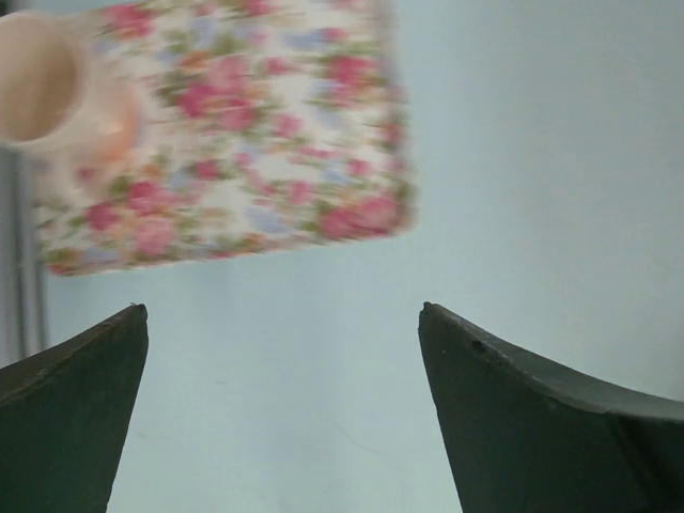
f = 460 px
> If you cut the picture in two and binned the half without the beige mug, which half, right or left, did you bin?
Right
> Sweeping right in the camera image, does the gripper travel toward or away from the beige mug?
Away from
